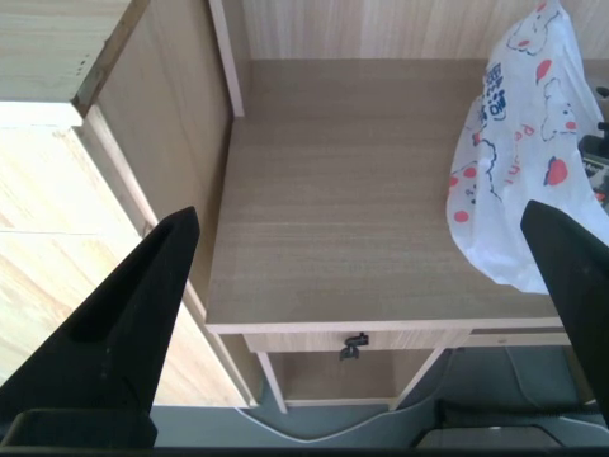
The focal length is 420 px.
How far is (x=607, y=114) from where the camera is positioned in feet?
2.12

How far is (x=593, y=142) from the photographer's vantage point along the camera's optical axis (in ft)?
1.54

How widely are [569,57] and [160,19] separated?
0.51 metres

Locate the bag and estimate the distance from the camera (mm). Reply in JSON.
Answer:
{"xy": [523, 152], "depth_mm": 444}

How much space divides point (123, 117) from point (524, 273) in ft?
1.33

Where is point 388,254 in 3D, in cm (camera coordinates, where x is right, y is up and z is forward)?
(9.9, -3.1, 50.4)

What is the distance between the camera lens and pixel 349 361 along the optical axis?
1.03 meters

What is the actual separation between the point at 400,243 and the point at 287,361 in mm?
627

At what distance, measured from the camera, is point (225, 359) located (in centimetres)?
71.7

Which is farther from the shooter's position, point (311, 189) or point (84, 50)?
point (311, 189)

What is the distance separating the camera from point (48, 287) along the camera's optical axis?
49.2cm

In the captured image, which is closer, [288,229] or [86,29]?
[86,29]

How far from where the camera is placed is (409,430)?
1043mm

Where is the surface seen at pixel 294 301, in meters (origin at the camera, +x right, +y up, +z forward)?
(-0.011, -0.081, 0.470)

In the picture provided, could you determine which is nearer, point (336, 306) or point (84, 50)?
point (84, 50)

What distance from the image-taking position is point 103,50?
302 millimetres

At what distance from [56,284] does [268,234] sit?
24.3cm

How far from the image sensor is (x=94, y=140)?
30.7 centimetres
